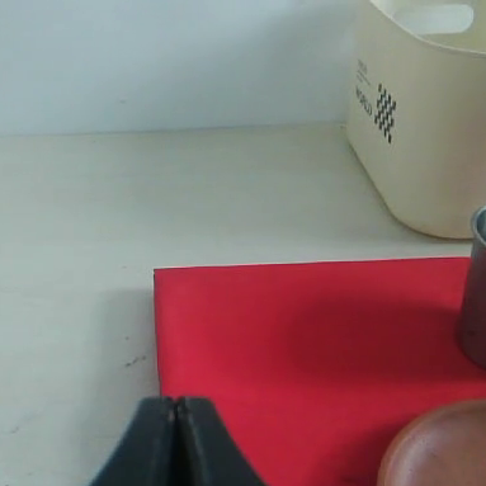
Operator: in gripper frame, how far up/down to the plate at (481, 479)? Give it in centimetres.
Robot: Move 11.5cm down.
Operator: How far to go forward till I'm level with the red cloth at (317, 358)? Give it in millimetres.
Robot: That'd be 224mm.
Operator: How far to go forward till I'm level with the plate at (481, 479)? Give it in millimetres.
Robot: That'd be 136mm.
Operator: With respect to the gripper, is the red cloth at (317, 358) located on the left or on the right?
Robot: Right, I think.
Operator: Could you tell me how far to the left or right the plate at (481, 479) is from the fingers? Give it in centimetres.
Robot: For the plate at (481, 479): 13.9cm right.
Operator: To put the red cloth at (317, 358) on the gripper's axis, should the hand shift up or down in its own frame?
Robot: Go down.
